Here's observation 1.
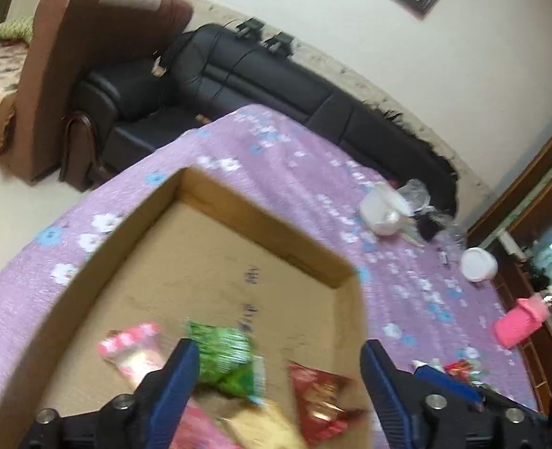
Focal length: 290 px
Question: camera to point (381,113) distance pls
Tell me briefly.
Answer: Around 152.8 cm.

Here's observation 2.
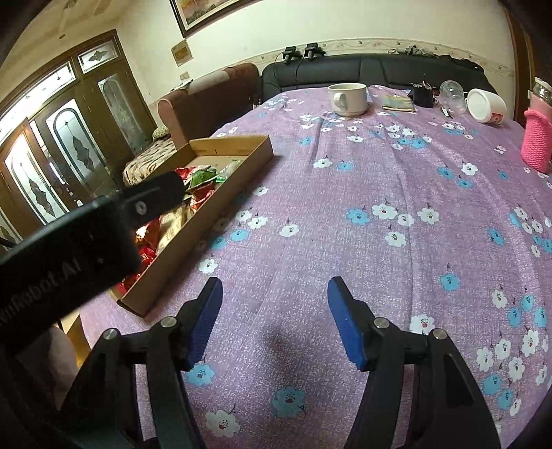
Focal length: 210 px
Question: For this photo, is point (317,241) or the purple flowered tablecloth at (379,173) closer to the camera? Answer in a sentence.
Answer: Point (317,241) is nearer the lens.

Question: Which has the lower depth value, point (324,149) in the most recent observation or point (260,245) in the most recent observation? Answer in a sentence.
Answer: Point (260,245) in the most recent observation is closer.

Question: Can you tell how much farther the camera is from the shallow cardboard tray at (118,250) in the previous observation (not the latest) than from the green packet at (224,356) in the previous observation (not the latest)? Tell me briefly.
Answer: By about 2.8 cm.

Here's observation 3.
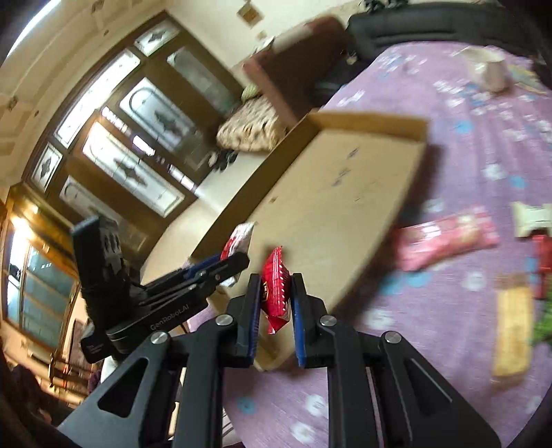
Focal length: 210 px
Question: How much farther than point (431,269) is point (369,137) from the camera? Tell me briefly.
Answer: Roughly 11.6 cm farther from the camera.

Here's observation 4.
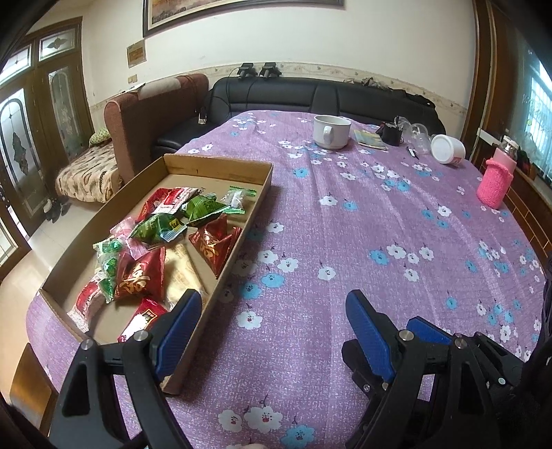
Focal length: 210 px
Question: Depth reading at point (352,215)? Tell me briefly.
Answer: Around 26.9 cm.

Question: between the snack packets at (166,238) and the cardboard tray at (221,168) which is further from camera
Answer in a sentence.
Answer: I'd go with the cardboard tray.

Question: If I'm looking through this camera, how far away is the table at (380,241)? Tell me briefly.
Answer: 23.6 cm from the camera.

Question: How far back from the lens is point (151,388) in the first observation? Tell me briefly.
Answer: Roughly 7.6 cm.

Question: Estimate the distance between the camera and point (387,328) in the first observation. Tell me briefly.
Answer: Close to 30.4 cm.

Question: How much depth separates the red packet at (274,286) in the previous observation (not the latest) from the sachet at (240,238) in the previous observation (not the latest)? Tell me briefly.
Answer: Just about 11.4 cm.

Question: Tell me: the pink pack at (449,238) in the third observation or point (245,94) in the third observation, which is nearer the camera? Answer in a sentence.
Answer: The pink pack at (449,238) in the third observation is the nearer one.

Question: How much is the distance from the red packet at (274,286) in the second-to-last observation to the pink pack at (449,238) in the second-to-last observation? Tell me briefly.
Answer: About 13.5 cm.

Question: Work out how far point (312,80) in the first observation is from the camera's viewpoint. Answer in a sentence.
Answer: It's roughly 137.7 cm from the lens.

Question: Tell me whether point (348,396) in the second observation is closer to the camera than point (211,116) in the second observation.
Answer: Yes.

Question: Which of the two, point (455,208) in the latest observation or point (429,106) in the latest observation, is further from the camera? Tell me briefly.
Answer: Looks like point (429,106) in the latest observation.

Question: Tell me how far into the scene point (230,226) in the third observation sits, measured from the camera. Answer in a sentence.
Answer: It's about 30.0 cm away.

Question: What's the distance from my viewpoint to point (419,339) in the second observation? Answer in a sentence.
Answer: It's about 6.2 cm away.

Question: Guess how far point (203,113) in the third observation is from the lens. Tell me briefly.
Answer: Maybe 259.2 cm.

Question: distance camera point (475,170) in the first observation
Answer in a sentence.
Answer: Point (475,170) in the first observation sits about 160.5 cm away.

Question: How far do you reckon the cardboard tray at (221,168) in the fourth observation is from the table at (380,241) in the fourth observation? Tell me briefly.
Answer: approx 25.0 cm

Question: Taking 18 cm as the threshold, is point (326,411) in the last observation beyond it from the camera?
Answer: No.

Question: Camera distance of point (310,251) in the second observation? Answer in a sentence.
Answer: Its depth is about 18.4 cm.

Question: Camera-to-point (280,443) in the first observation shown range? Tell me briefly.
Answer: Roughly 13.8 cm from the viewpoint.

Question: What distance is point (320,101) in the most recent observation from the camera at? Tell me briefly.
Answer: Close to 122.2 cm.

